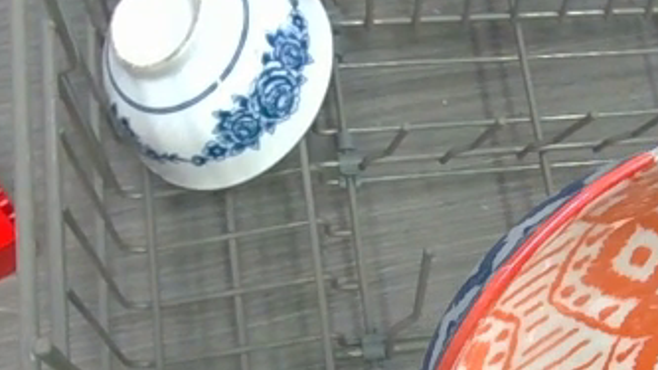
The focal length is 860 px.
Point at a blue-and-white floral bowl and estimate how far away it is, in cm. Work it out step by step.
Position in the image: (220, 32)
Edge pixels: (103, 71), (332, 71)
Apparent span = 332 − 103 = 229 px
Physical span ≈ 10.4 cm
Distance from the camera = focal length × physical span ÷ apparent span = 860 × 10.4 ÷ 229 = 39.1 cm
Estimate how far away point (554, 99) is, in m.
0.522
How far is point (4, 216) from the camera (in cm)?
42.3
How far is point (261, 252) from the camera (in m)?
0.468
